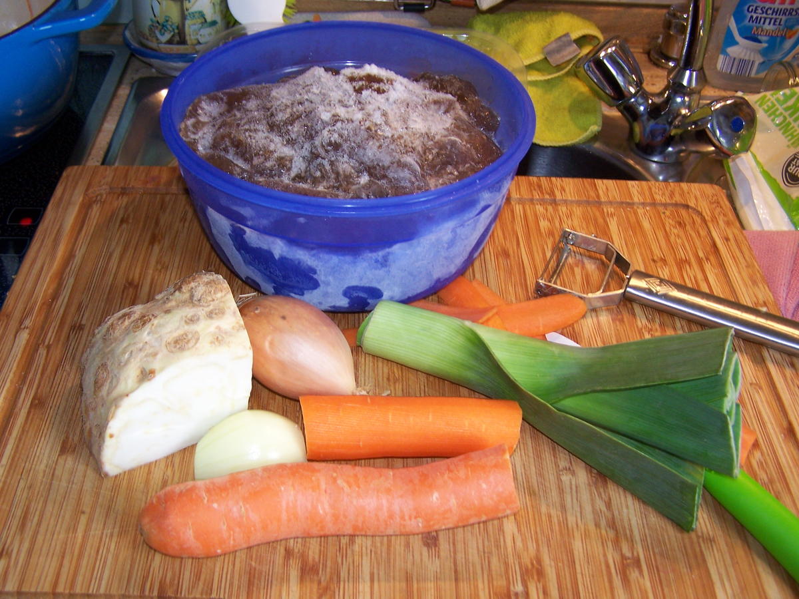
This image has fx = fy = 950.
Is the breadth of the peeled carrot chunk smaller than 2 inches? Answer yes or no.
Yes
I'd like to know the width of the leek at <566, 381>. No need to be exact.
Looks like 2 inches.
For my lab report, what is the width of the celeriac root piece? No need to be exact.
About 3 inches.
Quick check: the carrot at <327, 502> wider than 0.52 inches? Answer yes or no.
Yes
depth from camera for the carrot at <327, 502>
No need to be exact.
17 inches.
